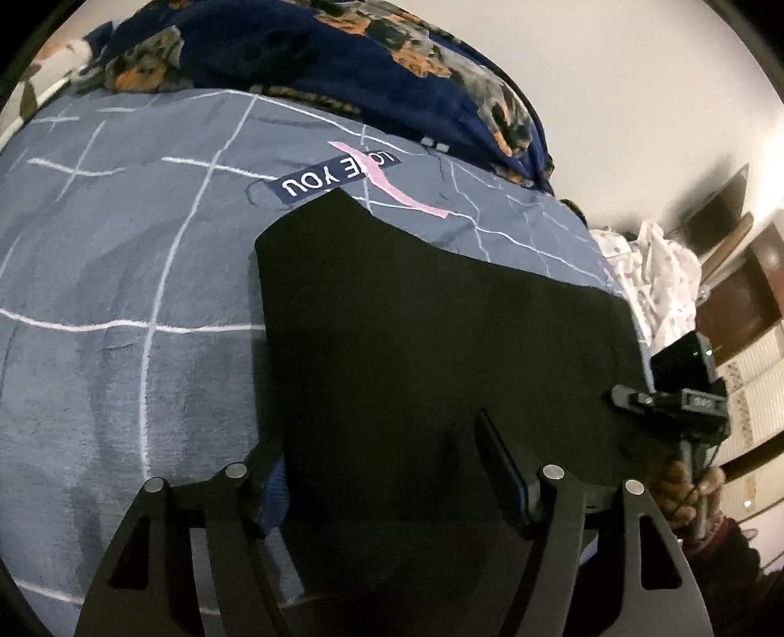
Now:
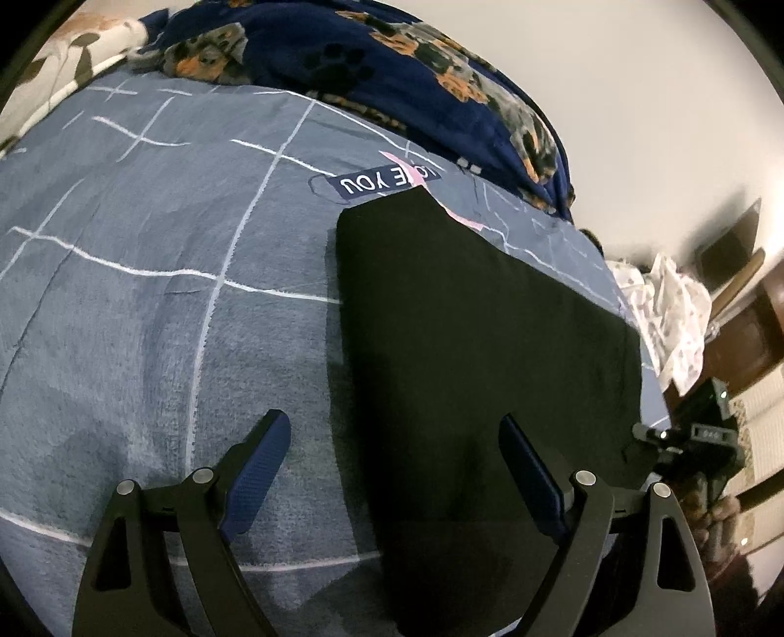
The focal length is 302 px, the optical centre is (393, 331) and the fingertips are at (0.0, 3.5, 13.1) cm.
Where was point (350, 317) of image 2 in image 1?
[284, 348]
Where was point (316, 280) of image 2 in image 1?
[252, 306]
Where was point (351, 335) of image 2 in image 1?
[288, 364]
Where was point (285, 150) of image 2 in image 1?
[220, 159]
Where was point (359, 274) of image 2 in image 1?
[289, 298]
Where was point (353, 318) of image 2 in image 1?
[285, 349]
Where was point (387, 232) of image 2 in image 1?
[309, 247]
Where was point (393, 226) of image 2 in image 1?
[314, 239]
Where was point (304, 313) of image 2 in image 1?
[240, 346]
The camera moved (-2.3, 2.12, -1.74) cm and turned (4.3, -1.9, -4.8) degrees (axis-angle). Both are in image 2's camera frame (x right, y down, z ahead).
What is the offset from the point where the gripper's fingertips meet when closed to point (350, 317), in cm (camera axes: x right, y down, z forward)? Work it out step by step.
Same point in image 1: (284, 348)
Lens distortion: too large to triangulate
Depth ~ 13.8 cm
Right of the camera = (x - centre x) * depth / focal length = (350 - 393) * 13.8 / 302 = -2.0 cm
Down from the camera = (y - centre y) * depth / focal length = (317 - 331) * 13.8 / 302 = -0.6 cm
Offset = (right, down, depth) - fingertips = (-2.0, -0.6, 13.8) - (0.0, 3.5, 13.1) = (-2.0, -4.1, 0.7) cm
Between the fingers? no
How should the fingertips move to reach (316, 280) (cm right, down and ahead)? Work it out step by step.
Same point in image 1: (252, 306)
Lens distortion: too large to triangulate
Depth ~ 15.8 cm
Right of the camera = (x - centre x) * depth / focal length = (316 - 393) * 15.8 / 302 = -4.0 cm
Down from the camera = (y - centre y) * depth / focal length = (280 - 331) * 15.8 / 302 = -2.7 cm
Offset = (right, down, depth) - fingertips = (-4.0, -2.7, 15.8) - (0.0, 3.5, 13.1) = (-4.0, -6.2, 2.7) cm
Between the fingers? no
